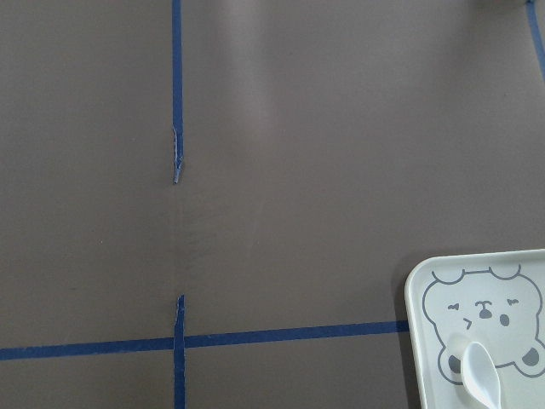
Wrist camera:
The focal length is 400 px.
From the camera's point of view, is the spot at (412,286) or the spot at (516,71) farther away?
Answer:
the spot at (516,71)
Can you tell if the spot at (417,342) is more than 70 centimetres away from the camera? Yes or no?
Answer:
no
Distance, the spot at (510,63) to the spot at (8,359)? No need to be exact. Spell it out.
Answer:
fifty-seven centimetres
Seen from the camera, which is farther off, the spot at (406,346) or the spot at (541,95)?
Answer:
the spot at (541,95)
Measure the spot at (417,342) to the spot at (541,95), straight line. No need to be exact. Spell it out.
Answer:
thirty centimetres
